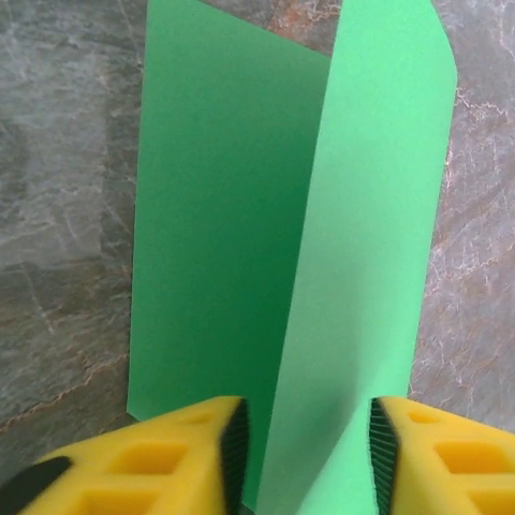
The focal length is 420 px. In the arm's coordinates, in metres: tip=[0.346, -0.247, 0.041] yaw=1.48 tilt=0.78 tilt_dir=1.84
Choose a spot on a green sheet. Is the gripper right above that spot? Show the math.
Green sheet: at (220, 176)
Going straight down, the gripper lands at: (236, 371)
Error right in the picture: about -0.010 m
Error up in the picture: about 0.052 m
Picture right, in the arm's axes = (cos(yaw), sin(yaw)) = (cos(1.48), sin(1.48)) = (0.091, 0.996)
Picture up, in the arm's axes = (-sin(yaw), cos(yaw)) = (-0.996, 0.091)
Move = error right * picture right + error up * picture up = -0.010 * (0.091, 0.996) + 0.052 * (-0.996, 0.091) = (-0.053, -0.005) m
Goal = tip + move = (0.346, -0.247) + (-0.053, -0.005) = (0.293, -0.252) m
Distance to move = sqrt((-0.053)^2 + (-0.005)^2) = 0.053 m
Lined up (within 0.02 m)? 0.053 >= 0.02, so no
